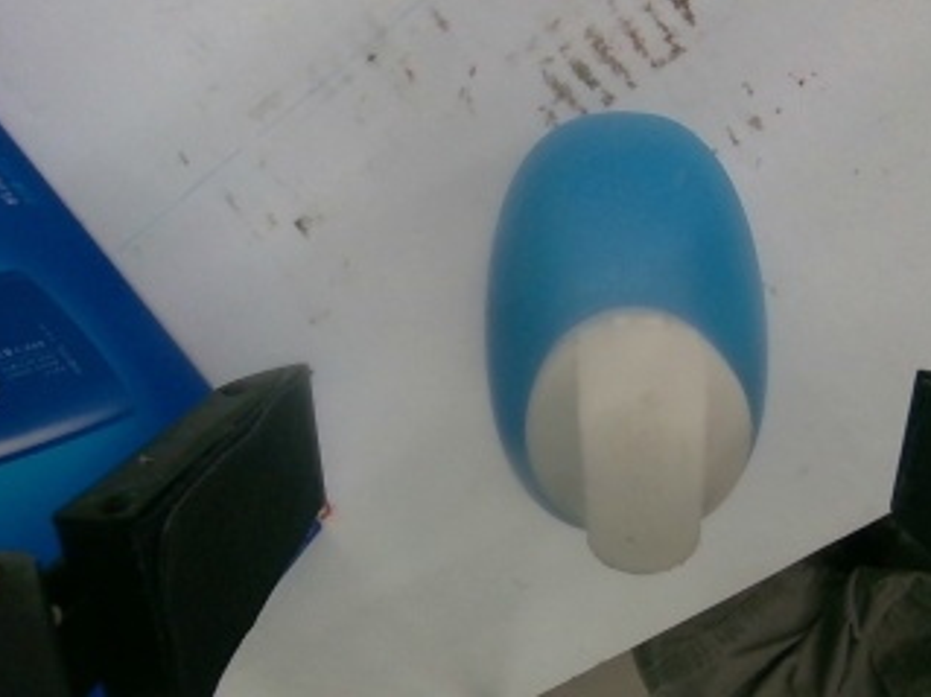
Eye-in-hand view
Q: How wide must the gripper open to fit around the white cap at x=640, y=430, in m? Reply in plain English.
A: The white cap at x=640, y=430 measures 0.03 m across.
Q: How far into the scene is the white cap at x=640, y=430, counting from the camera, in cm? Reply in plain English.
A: The camera is separated from the white cap at x=640, y=430 by 8 cm.
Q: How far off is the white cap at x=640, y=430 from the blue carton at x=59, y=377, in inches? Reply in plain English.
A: The blue carton at x=59, y=377 and the white cap at x=640, y=430 sit about 9 in from each other.
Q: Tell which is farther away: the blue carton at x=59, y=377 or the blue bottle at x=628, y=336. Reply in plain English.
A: Measured from the camera, the farther of the blue carton at x=59, y=377 and the blue bottle at x=628, y=336 is the blue carton.
